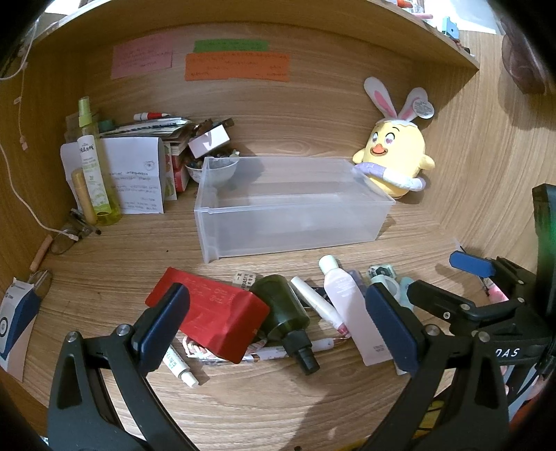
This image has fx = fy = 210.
Query: depth of the spot at (x=376, y=121)
I need it in inches.
Result: About 17.5 inches.
Query: depth of the spot at (x=245, y=133)
I need it in inches.
Result: About 16.5 inches.
Query: depth of the spot at (x=441, y=262)
I need it in inches.
Result: About 10.7 inches.
Query: depth of the spot at (x=255, y=172)
I need it in inches.
Result: About 14.1 inches.
Query: depth of the spot at (x=243, y=131)
I need it in inches.
Result: About 16.4 inches.
Query: depth of the spot at (x=204, y=353)
I need it in inches.
Result: About 5.7 inches.
Query: How far away from the viewer does the spot at (x=340, y=194) sit (inches)?
Result: About 16.0 inches.
